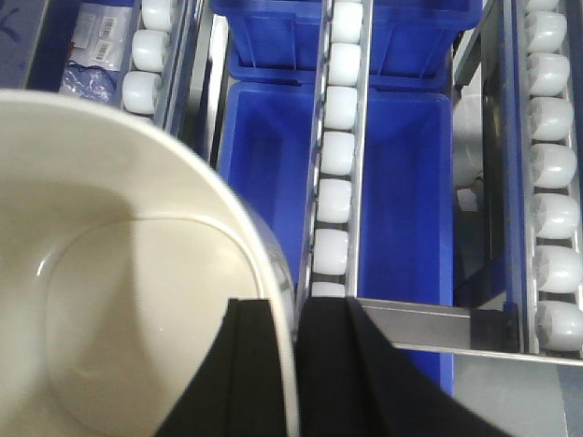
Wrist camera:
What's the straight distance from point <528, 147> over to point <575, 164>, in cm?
3.1 centimetres

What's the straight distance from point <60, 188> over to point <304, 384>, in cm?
11.3 centimetres

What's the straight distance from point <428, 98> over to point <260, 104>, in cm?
27.1 centimetres

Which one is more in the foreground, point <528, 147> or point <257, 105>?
Point <528, 147>

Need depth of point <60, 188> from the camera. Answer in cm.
15.7 centimetres

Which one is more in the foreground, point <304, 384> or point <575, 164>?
Point <304, 384>

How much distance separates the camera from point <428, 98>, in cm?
72.5 centimetres

